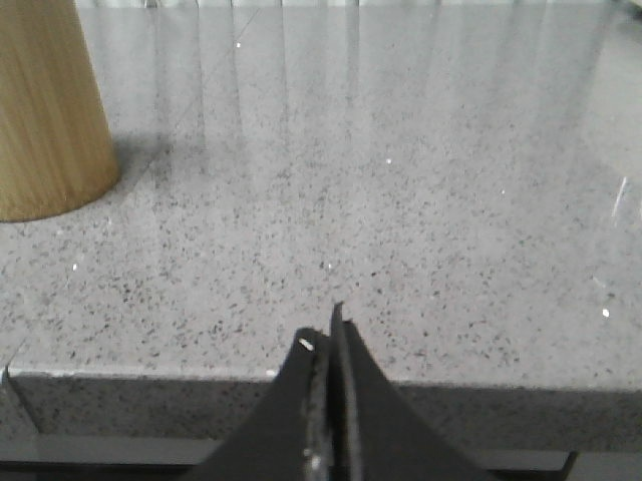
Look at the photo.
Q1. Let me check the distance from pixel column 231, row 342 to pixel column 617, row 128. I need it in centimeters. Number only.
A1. 30.1

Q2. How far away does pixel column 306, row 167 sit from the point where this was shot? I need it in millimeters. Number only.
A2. 301

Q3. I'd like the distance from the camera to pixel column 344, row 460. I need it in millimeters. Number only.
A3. 77

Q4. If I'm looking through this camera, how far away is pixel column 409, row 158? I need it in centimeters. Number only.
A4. 30.9

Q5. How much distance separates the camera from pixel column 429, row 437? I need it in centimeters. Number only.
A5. 7.0

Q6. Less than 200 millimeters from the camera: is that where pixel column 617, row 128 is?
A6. No

